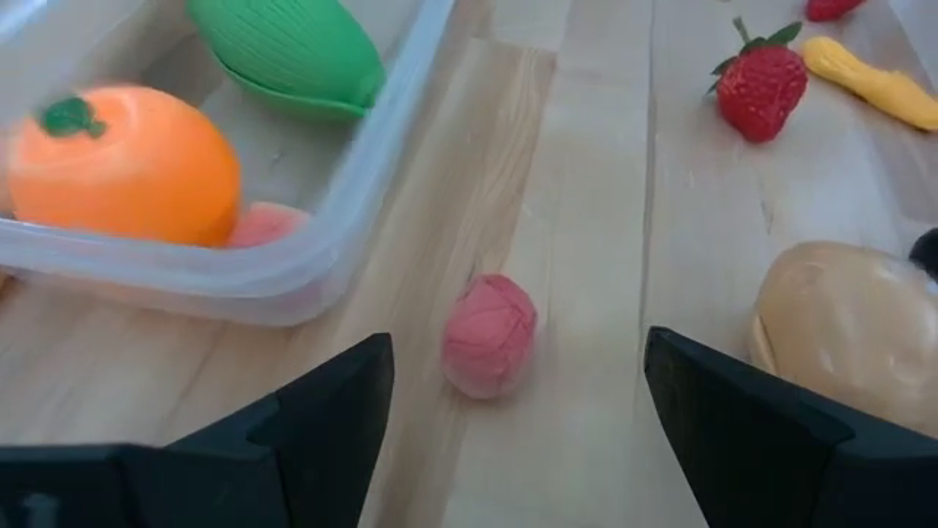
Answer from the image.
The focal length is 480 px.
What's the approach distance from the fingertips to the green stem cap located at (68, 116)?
about 2.7 cm
